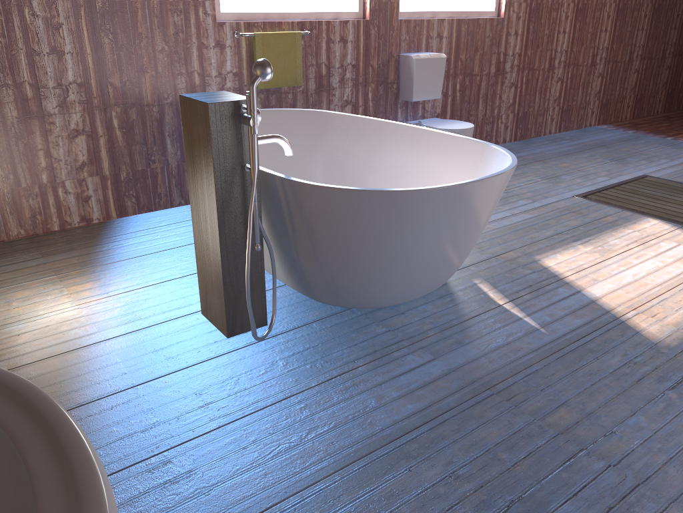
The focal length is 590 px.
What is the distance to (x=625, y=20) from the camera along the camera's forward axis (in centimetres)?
646

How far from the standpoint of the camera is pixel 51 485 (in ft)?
1.47

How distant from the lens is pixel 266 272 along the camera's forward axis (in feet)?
10.0

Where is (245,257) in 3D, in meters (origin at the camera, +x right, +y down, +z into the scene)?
(-0.39, 0.00, 2.37)

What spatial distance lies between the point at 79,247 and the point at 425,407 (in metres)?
2.29

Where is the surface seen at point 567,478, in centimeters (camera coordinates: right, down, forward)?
(66, 65, 173)

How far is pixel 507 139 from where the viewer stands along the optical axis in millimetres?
5897

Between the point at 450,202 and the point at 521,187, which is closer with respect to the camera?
the point at 450,202

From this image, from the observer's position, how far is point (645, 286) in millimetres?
2910

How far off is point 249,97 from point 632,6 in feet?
19.6

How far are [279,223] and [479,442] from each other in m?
1.19

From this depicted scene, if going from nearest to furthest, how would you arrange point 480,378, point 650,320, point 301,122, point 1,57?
point 480,378
point 650,320
point 1,57
point 301,122

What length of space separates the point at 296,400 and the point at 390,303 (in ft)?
2.41

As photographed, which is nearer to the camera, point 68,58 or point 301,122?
point 68,58

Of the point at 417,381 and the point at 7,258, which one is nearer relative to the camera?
the point at 417,381

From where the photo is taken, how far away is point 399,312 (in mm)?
2659

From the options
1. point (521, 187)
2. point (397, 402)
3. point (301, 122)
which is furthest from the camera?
point (521, 187)

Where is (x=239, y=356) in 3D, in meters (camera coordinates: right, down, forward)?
(-0.40, 0.39, 2.33)

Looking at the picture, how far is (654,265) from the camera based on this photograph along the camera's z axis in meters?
3.15

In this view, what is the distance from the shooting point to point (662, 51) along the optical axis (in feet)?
23.4

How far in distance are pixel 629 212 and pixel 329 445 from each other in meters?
3.01

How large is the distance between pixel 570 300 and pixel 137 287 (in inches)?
81.6

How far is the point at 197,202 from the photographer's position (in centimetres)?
238
